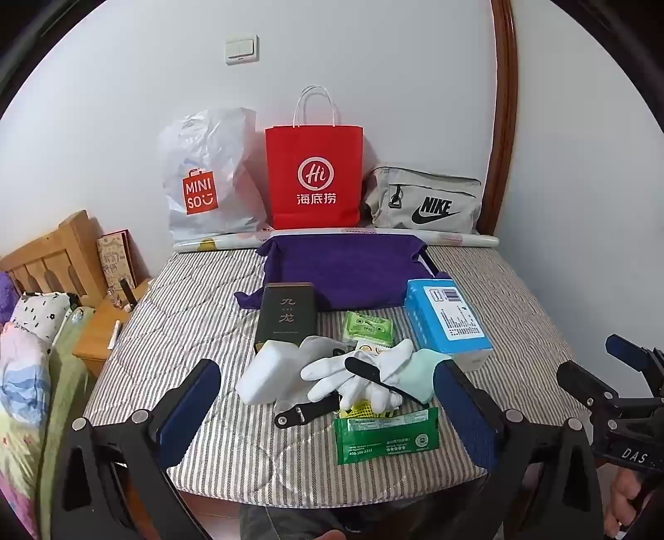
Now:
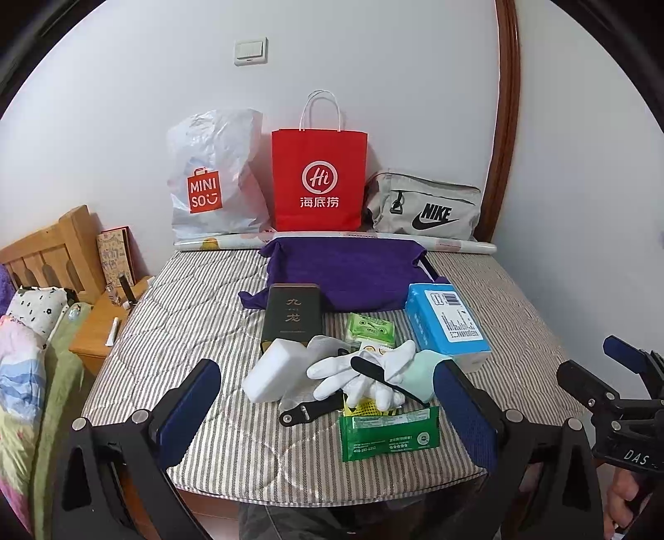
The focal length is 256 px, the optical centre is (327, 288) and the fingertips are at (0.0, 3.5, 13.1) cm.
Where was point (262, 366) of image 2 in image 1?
[255, 369]
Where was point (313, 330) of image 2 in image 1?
[307, 330]
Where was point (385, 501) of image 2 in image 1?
[381, 503]
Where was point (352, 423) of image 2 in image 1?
[348, 426]
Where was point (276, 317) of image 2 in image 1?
[269, 318]
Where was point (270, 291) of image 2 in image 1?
[265, 291]
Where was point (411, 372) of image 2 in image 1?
[408, 372]
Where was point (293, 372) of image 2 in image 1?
[286, 374]
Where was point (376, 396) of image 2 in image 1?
[372, 397]
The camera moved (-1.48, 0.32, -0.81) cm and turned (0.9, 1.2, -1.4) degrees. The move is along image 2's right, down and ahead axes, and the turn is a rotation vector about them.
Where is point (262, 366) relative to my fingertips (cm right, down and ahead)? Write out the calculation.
Match in image 1: (255, 369)
Lens distortion: too large to triangulate
Depth by eye ≈ 26.5 cm
Right of the camera ≈ -7.1 cm
Down from the camera ≈ 8.6 cm
From the fingertips = (right, down, depth) - fingertips = (-7.1, 8.6, 26.5) - (0.0, 3.5, 13.1) = (-7.1, 5.1, 13.4) cm
Would the fingertips close on that exact spot? no
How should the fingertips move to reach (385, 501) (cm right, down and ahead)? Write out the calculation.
Match in image 1: (381, 503)
Lens distortion: too large to triangulate
Depth by eye ≈ 20.6 cm
Right of the camera ≈ 6.4 cm
Down from the camera ≈ 23.8 cm
From the fingertips = (right, down, depth) - fingertips = (6.4, 23.8, 20.6) - (0.0, 3.5, 13.1) = (6.4, 20.3, 7.5) cm
Would the fingertips close on that exact spot? no
